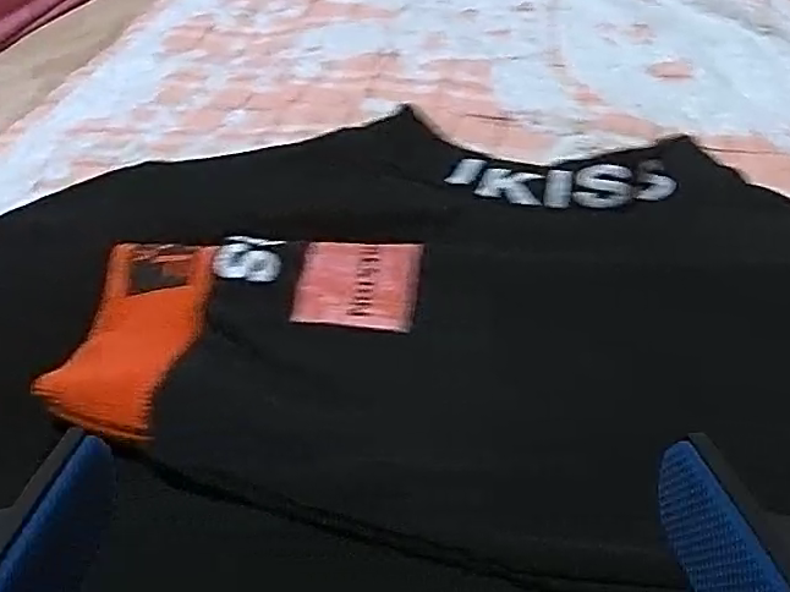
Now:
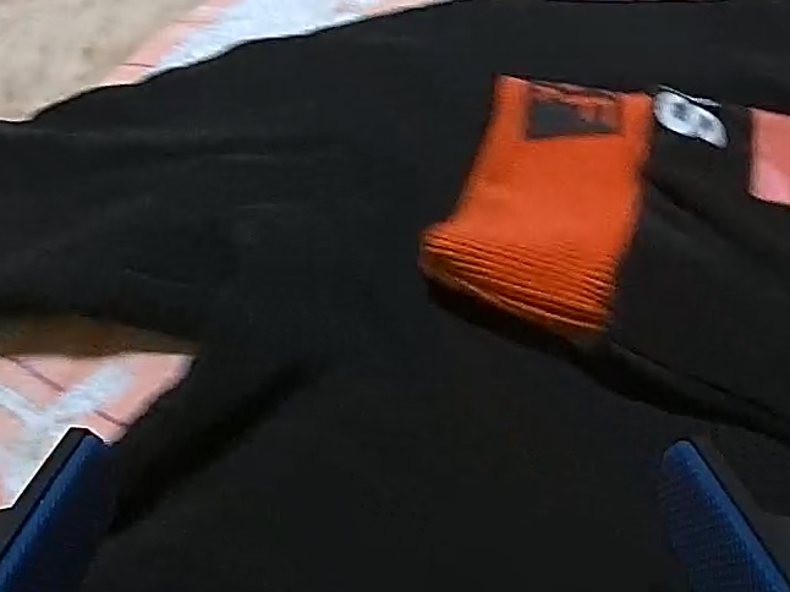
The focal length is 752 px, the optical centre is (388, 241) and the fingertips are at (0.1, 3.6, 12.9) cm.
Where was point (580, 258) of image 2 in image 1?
[137, 390]
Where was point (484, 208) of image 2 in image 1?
[85, 355]
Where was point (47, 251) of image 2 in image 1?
out of view
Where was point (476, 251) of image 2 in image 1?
[66, 391]
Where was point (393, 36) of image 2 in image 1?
[59, 211]
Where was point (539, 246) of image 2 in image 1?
[111, 383]
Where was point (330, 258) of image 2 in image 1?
out of view
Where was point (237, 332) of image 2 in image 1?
out of view
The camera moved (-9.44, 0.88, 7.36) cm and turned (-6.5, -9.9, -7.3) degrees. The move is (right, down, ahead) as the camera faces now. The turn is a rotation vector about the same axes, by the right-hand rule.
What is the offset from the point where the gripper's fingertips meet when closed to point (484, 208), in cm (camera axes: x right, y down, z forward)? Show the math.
Same point in image 1: (85, 355)
Lens distortion: too large to triangulate
Estimated depth: about 20.5 cm
Right of the camera = (x - centre x) * depth / focal length = (484 - 388) * 20.5 / 752 = 2.6 cm
Down from the camera = (y - centre y) * depth / focal length = (208 - 241) * 20.5 / 752 = -0.9 cm
From the fingertips = (right, down, depth) - fingertips = (2.6, -0.9, 20.5) - (0.1, 3.6, 12.9) = (2.5, -4.5, 7.6) cm
If I closed now, would that point be between the fingertips? no
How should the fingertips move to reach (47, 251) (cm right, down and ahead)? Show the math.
Same point in image 1: out of view, so can't triangulate
Estimated depth: about 20.5 cm
Right of the camera: about -10.1 cm
Down from the camera: about 0.3 cm
From the fingertips = (right, down, depth) - fingertips = (-10.1, 0.3, 20.5) - (0.1, 3.6, 12.9) = (-10.2, -3.3, 7.6) cm
If I closed now, would that point be between the fingertips? no
